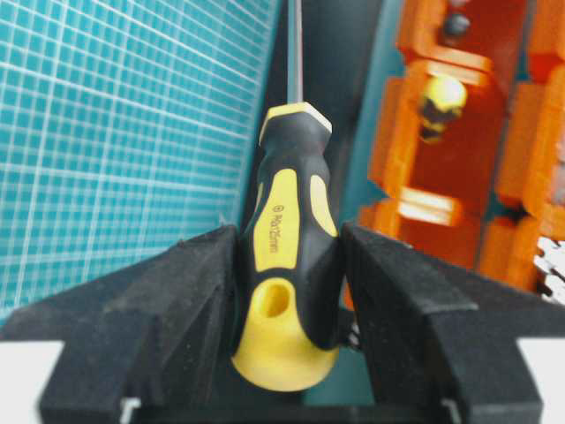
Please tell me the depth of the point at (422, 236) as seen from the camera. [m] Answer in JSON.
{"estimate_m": 0.549}
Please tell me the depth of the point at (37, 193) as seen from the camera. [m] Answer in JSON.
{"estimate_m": 0.307}
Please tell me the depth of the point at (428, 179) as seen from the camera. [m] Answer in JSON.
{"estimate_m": 0.562}
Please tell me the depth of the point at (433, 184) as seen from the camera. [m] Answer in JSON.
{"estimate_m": 0.559}
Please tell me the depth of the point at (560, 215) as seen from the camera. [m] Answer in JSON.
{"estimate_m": 0.385}
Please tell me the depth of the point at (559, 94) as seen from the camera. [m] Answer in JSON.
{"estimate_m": 0.380}
